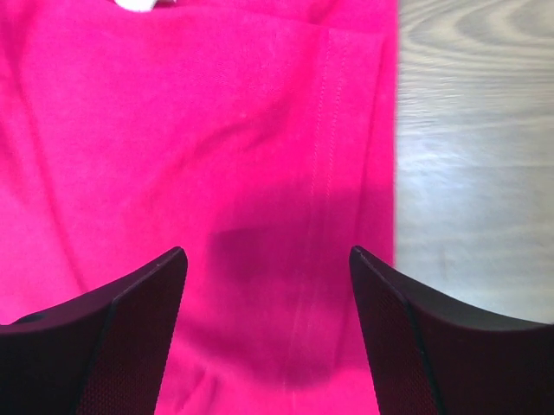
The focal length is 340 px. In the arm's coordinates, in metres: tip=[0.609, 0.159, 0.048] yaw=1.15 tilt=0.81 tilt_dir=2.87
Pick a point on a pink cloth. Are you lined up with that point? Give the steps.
Pink cloth: at (220, 129)
Where the gripper would land, going straight down: (273, 245)
Offset right in the image ≈ -0.024 m
Offset up in the image ≈ 0.057 m
Image right, in the arm's axes = (cos(yaw), sin(yaw)) = (cos(1.15), sin(1.15)) = (0.408, 0.913)
Image up, in the arm's axes = (-sin(yaw), cos(yaw)) = (-0.913, 0.408)
Move = offset right × image right + offset up × image up = -0.024 × (0.408, 0.913) + 0.057 × (-0.913, 0.408) = (-0.062, 0.001) m
New position = tip + move = (0.609, 0.159) + (-0.062, 0.001) = (0.547, 0.160) m
Length of the move = √((-0.062)² + 0.001²) = 0.062 m
Lined up (within 0.02 m)? 0.062 ≥ 0.02, so no
